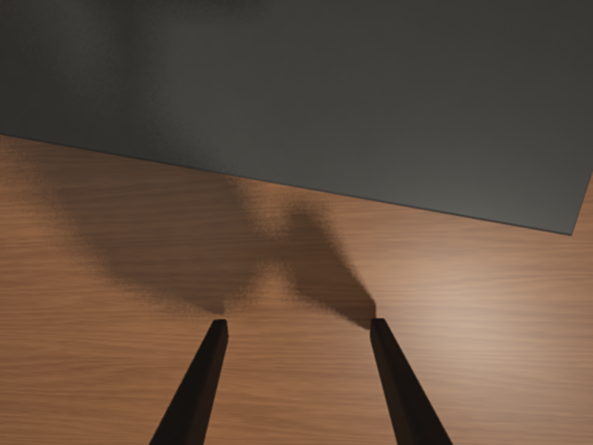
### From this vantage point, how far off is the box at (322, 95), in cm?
11.5 centimetres.

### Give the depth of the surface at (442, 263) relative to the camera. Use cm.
14.4 centimetres or so.

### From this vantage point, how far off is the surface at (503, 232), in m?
I'd say 0.138 metres.

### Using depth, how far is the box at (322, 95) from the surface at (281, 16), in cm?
I get 2.9 centimetres.

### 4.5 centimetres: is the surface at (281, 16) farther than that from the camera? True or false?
true

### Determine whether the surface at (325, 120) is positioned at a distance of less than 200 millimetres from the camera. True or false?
true

